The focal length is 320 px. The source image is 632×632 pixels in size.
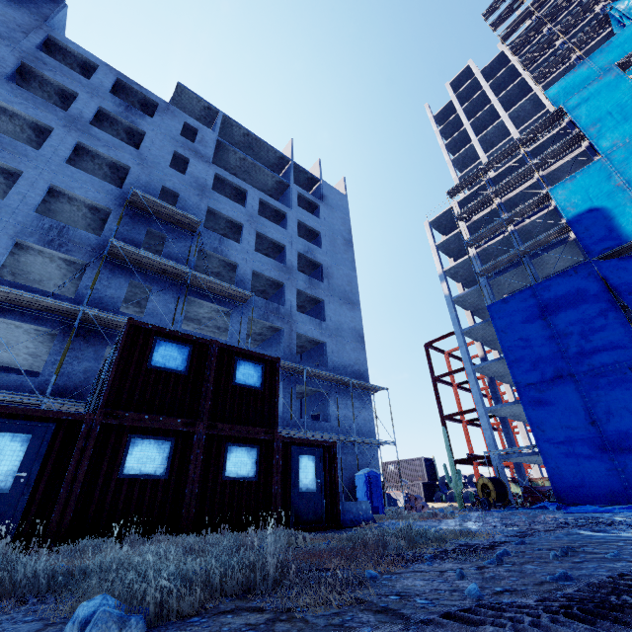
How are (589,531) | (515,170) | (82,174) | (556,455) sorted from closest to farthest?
(589,531)
(82,174)
(556,455)
(515,170)

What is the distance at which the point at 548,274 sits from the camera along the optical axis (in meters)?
31.0

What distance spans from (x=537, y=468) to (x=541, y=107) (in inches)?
1704

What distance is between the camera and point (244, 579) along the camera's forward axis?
3.04 metres

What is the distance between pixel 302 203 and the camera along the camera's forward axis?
33.6 metres

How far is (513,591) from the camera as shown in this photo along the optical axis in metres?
2.71

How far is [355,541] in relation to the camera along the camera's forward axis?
599 cm

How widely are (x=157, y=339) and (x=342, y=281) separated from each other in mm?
22419

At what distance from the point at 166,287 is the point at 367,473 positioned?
15724mm

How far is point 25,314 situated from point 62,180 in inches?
323

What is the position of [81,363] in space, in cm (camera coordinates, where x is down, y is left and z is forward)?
(216, 1059, 1427)

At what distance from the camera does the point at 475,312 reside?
121ft

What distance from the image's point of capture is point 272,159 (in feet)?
110

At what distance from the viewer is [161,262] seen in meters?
17.3

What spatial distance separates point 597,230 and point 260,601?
31.9 m

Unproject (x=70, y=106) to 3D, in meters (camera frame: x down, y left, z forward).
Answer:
(-14.15, 16.55, 21.31)

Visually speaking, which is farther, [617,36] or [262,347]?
[617,36]

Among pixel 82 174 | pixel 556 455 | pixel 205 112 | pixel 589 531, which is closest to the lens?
pixel 589 531

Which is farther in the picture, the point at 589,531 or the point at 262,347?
the point at 262,347

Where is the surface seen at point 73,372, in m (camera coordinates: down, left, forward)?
(2.51, 10.70, 13.95)

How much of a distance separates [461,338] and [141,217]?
97.0ft

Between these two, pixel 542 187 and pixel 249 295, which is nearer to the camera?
pixel 249 295

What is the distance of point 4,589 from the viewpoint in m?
3.03
